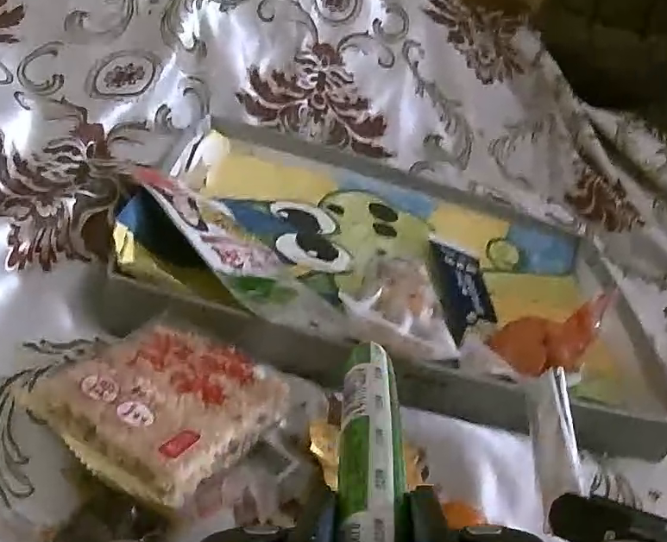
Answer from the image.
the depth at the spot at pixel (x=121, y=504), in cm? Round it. Maybe 21 cm.
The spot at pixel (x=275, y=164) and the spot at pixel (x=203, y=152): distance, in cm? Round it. It comes to 6 cm.
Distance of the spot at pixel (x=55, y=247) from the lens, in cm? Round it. 33 cm.
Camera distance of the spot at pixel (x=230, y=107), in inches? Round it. Roughly 22 in.
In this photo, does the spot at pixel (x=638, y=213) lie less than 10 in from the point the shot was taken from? Nope.
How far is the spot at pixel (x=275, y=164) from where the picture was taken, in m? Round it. That's 0.52 m.
